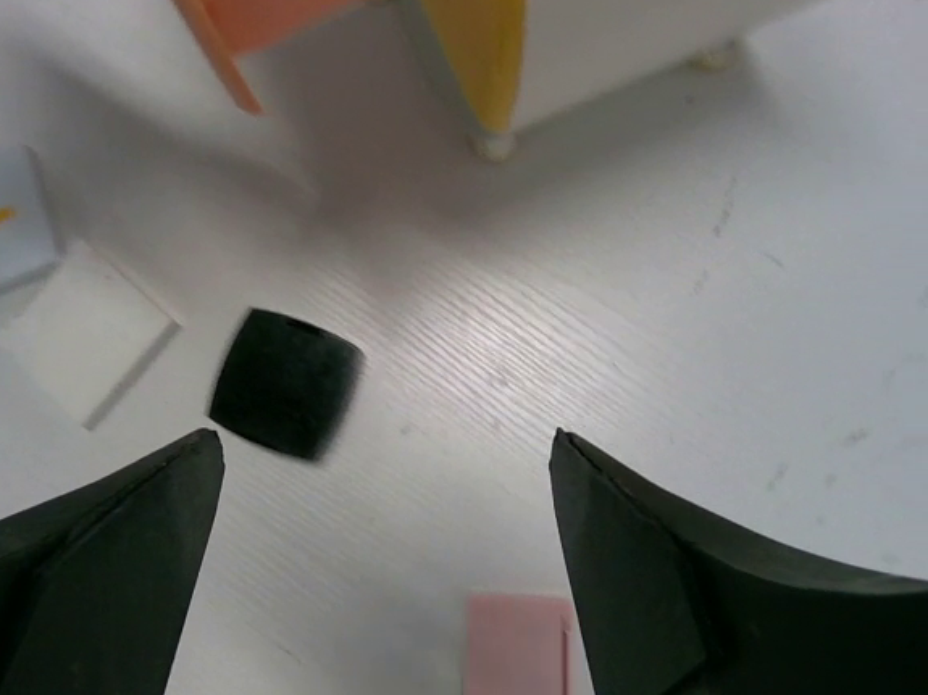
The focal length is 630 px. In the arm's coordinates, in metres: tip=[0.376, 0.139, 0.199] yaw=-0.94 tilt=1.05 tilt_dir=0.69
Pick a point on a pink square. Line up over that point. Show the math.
Pink square: at (518, 668)
Where the gripper would land: (431, 464)
Error right in the picture ~ 0.044 m
Error up in the picture ~ -0.101 m
Picture right, in the arm's axes = (cos(yaw), sin(yaw)) = (cos(-0.94), sin(-0.94)) = (0.590, -0.808)
Picture up, in the arm's axes = (-sin(yaw), cos(yaw)) = (0.808, 0.590)
Move = error right * picture right + error up * picture up = 0.044 * (0.590, -0.808) + (-0.101) * (0.808, 0.590) = (-0.056, -0.095) m
New position = tip + move = (0.376, 0.139) + (-0.056, -0.095) = (0.320, 0.044) m
Distance to move = sqrt((-0.056)**2 + (-0.095)**2) = 0.110 m
Lined up before moving (within 0.02 m)? 0.110 >= 0.02, so no
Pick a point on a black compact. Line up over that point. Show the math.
Black compact: at (284, 381)
Where the gripper would land: (431, 464)
Error right in the picture ~ -0.074 m
Error up in the picture ~ 0.041 m
Picture right, in the arm's axes = (cos(yaw), sin(yaw)) = (cos(-0.94), sin(-0.94)) = (0.590, -0.808)
Picture up, in the arm's axes = (-sin(yaw), cos(yaw)) = (0.808, 0.590)
Move = error right * picture right + error up * picture up = -0.074 * (0.590, -0.808) + 0.041 * (0.808, 0.590) = (-0.011, 0.084) m
New position = tip + move = (0.376, 0.139) + (-0.011, 0.084) = (0.365, 0.223) m
Distance to move = sqrt((-0.011)**2 + 0.084**2) = 0.085 m
Lined up before moving (within 0.02 m)? 0.085 >= 0.02, so no
